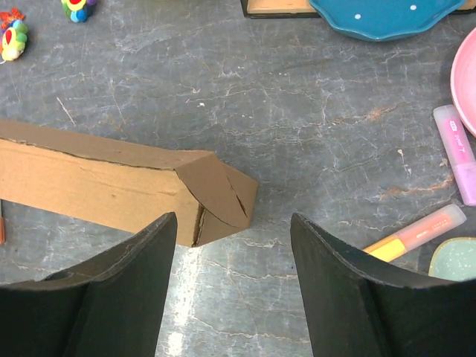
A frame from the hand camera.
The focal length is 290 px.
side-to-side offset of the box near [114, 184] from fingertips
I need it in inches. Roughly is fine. 3 left
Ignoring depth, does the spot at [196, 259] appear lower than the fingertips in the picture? yes
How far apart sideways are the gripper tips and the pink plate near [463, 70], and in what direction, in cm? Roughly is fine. 26 right
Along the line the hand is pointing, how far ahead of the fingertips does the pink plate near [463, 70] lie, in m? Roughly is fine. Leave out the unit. 0.23
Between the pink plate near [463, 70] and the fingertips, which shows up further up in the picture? the pink plate near [463, 70]
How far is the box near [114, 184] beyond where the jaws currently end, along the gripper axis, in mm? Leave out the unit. 54
